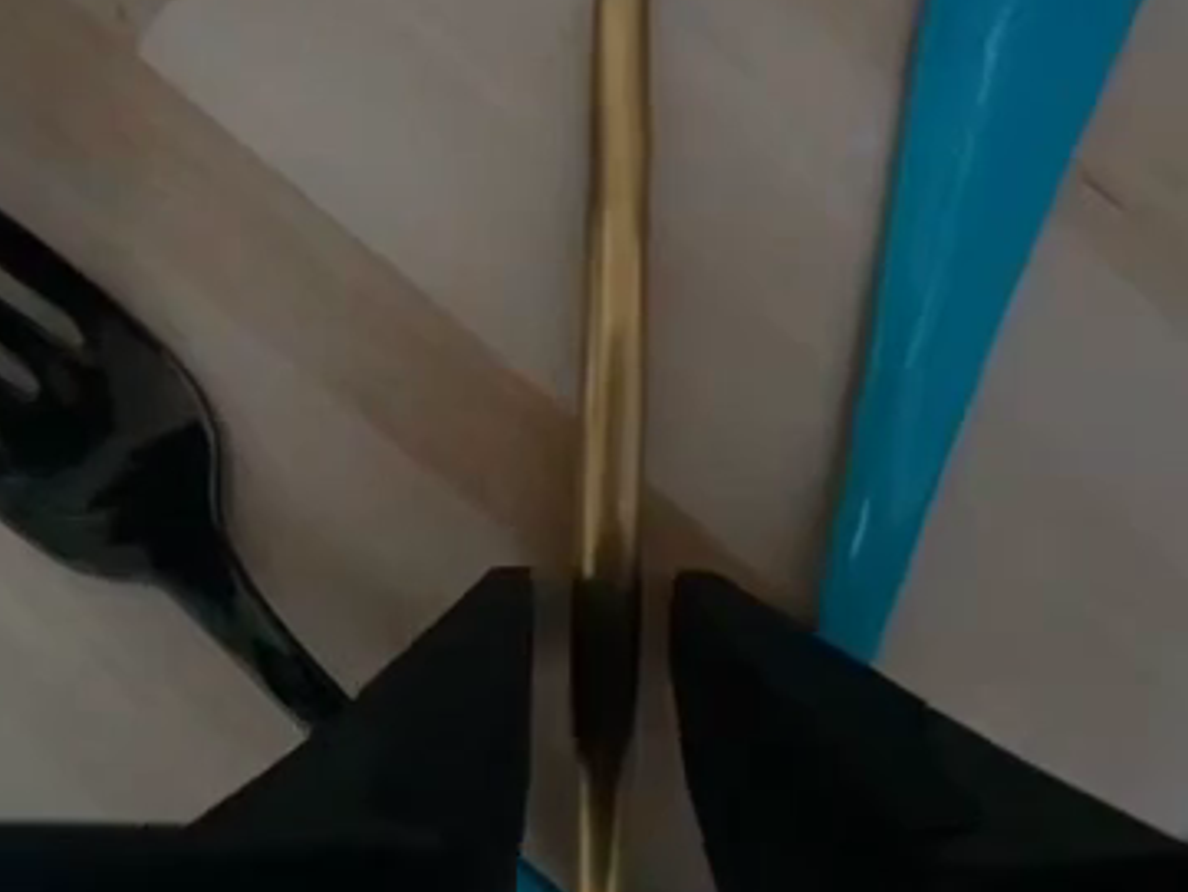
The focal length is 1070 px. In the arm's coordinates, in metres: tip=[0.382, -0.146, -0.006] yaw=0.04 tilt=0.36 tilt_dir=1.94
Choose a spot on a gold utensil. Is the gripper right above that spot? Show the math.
Gold utensil: at (607, 534)
Spot straight below the gripper: (622, 630)
Gap right in the image ≈ -0.001 m
Gap up in the image ≈ 0.011 m
Image right, in the arm's axes = (cos(yaw), sin(yaw)) = (cos(0.04), sin(0.04)) = (0.999, 0.040)
Image up, in the arm's axes = (-sin(yaw), cos(yaw)) = (-0.040, 0.999)
Move = gap right * image right + gap up * image up = -0.001 * (0.999, 0.040) + 0.011 * (-0.040, 0.999) = (-0.001, 0.011) m
Target = tip + move = (0.382, -0.146) + (-0.001, 0.011) = (0.381, -0.135) m
Length of the move = sqrt((-0.001)^2 + 0.011^2) = 0.011 m
Lined up (within 0.02 m)? 0.011 < 0.02, so yes
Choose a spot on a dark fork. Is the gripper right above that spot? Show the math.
Dark fork: at (97, 465)
Spot straight below the gripper: (622, 630)
Gap right in the image ≈ -0.050 m
Gap up in the image ≈ 0.018 m
Image right, in the arm's axes = (cos(yaw), sin(yaw)) = (cos(0.04), sin(0.04)) = (0.999, 0.040)
Image up, in the arm's axes = (-sin(yaw), cos(yaw)) = (-0.040, 0.999)
Move = gap right * image right + gap up * image up = -0.050 * (0.999, 0.040) + 0.018 * (-0.040, 0.999) = (-0.051, 0.016) m
Target = tip + move = (0.382, -0.146) + (-0.051, 0.016) = (0.331, -0.130) m
Length of the move = sqrt((-0.051)^2 + 0.016^2) = 0.053 m
Lined up (within 0.02 m)? 0.053 >= 0.02, so no
